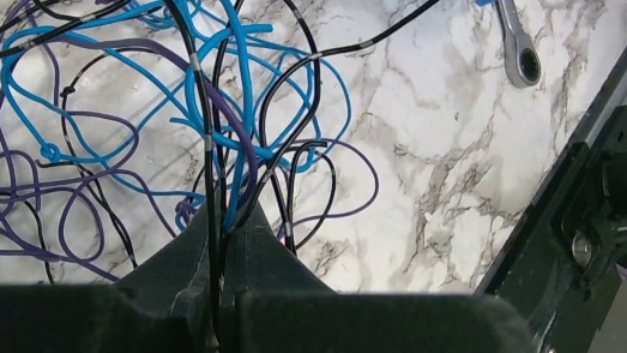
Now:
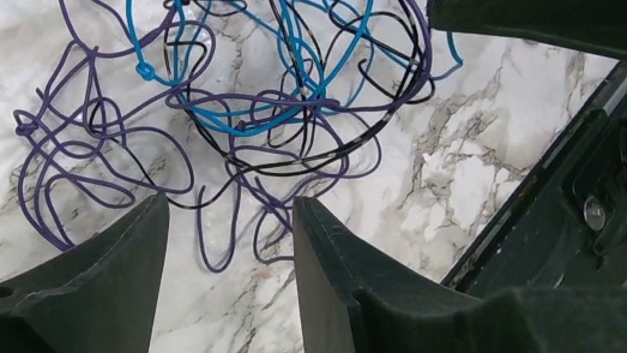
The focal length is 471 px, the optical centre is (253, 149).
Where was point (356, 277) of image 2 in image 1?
on the gripper
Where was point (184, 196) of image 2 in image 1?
hidden
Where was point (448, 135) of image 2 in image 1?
[448, 191]
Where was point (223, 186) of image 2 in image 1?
hidden
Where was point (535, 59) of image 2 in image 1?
[523, 102]
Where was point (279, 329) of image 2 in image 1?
out of view
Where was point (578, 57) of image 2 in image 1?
[562, 94]
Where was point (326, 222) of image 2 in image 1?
on the gripper
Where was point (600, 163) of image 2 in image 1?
[585, 199]
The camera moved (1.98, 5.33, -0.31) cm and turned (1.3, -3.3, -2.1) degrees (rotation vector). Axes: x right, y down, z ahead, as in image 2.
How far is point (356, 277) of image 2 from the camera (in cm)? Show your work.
In image 1: it moves with the camera, so can't triangulate
Depth: about 8.3 cm
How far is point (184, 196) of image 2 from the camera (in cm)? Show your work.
In image 1: hidden, so can't triangulate
Depth: about 23.6 cm
